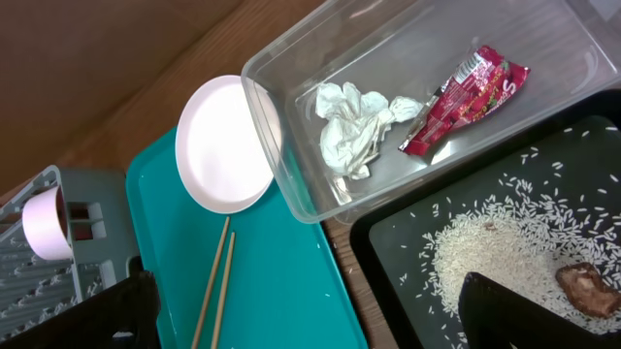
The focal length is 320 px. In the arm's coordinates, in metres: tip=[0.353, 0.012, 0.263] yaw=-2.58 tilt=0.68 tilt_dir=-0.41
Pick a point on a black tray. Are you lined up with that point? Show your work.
Black tray: pixel (382, 256)
Spot straight below the gripper: (411, 232)
Offset right in the picture ≈ -0.031 m
Offset up in the picture ≈ -0.027 m
Picture right, in the arm's axes = (cos(yaw), sin(yaw)) = (cos(-2.58), sin(-2.58)) = (-0.846, -0.533)
Picture up, in the arm's axes = (-sin(yaw), cos(yaw)) = (0.533, -0.846)
Move = offset right × picture right + offset up × picture up = -0.031 × (-0.846, -0.533) + (-0.027) × (0.533, -0.846) = (0.012, 0.039) m
Goal = tip + move = (0.353, 0.012) + (0.012, 0.039) = (0.365, 0.051) m
Length of the move = √(0.012² + 0.039²) = 0.041 m
Lined up (within 0.02 m)? 0.041 ≥ 0.02, so no
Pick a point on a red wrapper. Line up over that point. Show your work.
Red wrapper: pixel (488, 79)
Spot straight below the gripper: (411, 232)
Offset right in the picture ≈ 0.079 m
Offset up in the picture ≈ 0.152 m
Picture right, in the arm's axes = (cos(yaw), sin(yaw)) = (cos(-2.58), sin(-2.58)) = (-0.846, -0.533)
Picture up, in the arm's axes = (-sin(yaw), cos(yaw)) = (0.533, -0.846)
Move = offset right × picture right + offset up × picture up = 0.079 × (-0.846, -0.533) + 0.152 × (0.533, -0.846) = (0.014, -0.171) m
Goal = tip + move = (0.353, 0.012) + (0.014, -0.171) = (0.367, -0.159) m
Length of the move = √(0.014² + (-0.171)²) = 0.172 m
Lined up before moving (within 0.02 m)? 0.172 ≥ 0.02, so no
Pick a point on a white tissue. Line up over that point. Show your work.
White tissue: pixel (359, 114)
Spot straight below the gripper: (411, 232)
Offset right in the picture ≈ -0.051 m
Offset up in the picture ≈ 0.131 m
Picture right, in the arm's axes = (cos(yaw), sin(yaw)) = (cos(-2.58), sin(-2.58)) = (-0.846, -0.533)
Picture up, in the arm's axes = (-sin(yaw), cos(yaw)) = (0.533, -0.846)
Move = offset right × picture right + offset up × picture up = -0.051 × (-0.846, -0.533) + 0.131 × (0.533, -0.846) = (0.113, -0.084) m
Goal = tip + move = (0.353, 0.012) + (0.113, -0.084) = (0.466, -0.072) m
Length of the move = √(0.113² + (-0.084)²) = 0.141 m
Lined up before moving (within 0.02 m)? 0.141 ≥ 0.02, so no
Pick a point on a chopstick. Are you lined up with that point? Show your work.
Chopstick: pixel (223, 237)
Spot straight below the gripper: (411, 232)
Offset right in the picture ≈ -0.252 m
Offset up in the picture ≈ -0.016 m
Picture right, in the arm's axes = (cos(yaw), sin(yaw)) = (cos(-2.58), sin(-2.58)) = (-0.846, -0.533)
Picture up, in the arm's axes = (-sin(yaw), cos(yaw)) = (0.533, -0.846)
Move = offset right × picture right + offset up × picture up = -0.252 × (-0.846, -0.533) + (-0.016) × (0.533, -0.846) = (0.205, 0.148) m
Goal = tip + move = (0.353, 0.012) + (0.205, 0.148) = (0.558, 0.160) m
Length of the move = √(0.205² + 0.148²) = 0.253 m
Lined up (within 0.02 m)? 0.253 ≥ 0.02, so no
